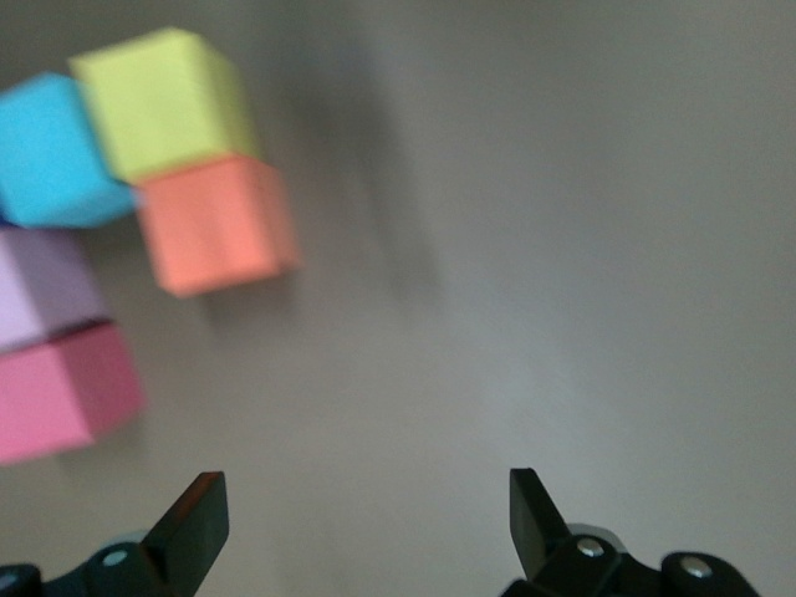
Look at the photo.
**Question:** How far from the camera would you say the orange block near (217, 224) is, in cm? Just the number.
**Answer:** 26.1

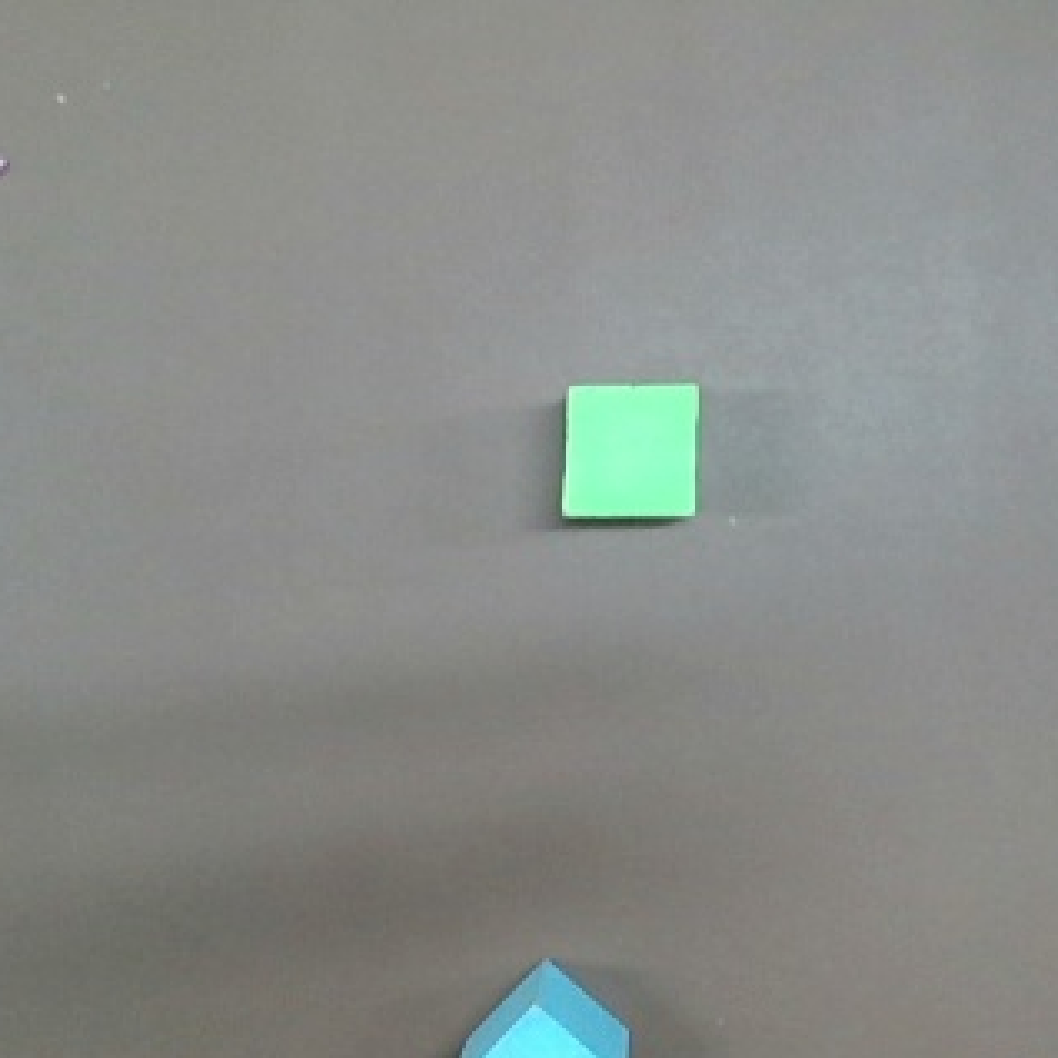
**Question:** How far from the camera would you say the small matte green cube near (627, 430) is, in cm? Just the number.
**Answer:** 57.5

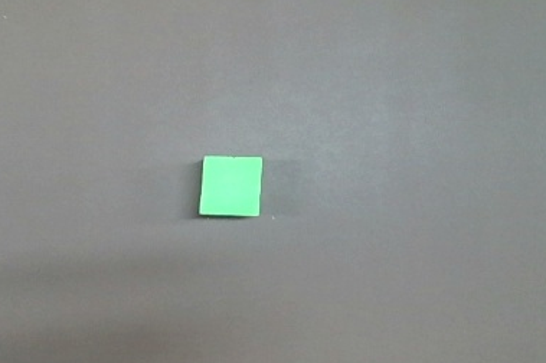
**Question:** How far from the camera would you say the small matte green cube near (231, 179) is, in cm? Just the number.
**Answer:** 55.4

